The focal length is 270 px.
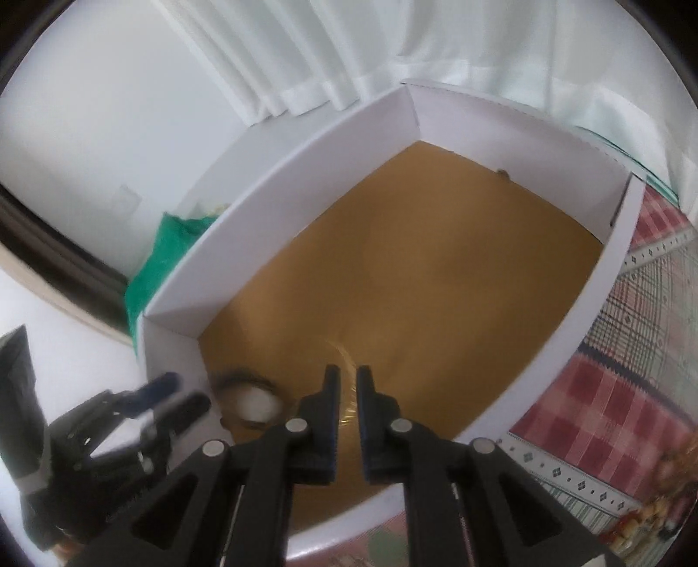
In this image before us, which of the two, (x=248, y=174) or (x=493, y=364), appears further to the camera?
(x=248, y=174)

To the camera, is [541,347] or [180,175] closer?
[541,347]

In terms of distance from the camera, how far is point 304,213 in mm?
319

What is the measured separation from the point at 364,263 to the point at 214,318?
218mm

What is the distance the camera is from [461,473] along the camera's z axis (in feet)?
0.197

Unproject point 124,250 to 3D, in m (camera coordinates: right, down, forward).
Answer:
(-0.694, -0.161, 0.623)

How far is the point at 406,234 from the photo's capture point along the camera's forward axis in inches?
10.72

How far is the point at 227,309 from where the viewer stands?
336 mm

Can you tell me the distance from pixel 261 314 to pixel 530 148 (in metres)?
0.353

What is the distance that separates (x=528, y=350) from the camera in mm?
179

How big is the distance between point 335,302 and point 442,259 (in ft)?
0.378

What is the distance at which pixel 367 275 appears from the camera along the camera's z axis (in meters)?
0.271

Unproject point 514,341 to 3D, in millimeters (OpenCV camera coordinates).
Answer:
(140, 33, 187)

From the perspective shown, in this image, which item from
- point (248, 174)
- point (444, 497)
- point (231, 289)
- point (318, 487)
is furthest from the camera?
point (248, 174)

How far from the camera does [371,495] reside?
180mm

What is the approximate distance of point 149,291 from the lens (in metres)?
0.451

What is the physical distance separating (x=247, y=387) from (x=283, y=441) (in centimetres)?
23.2
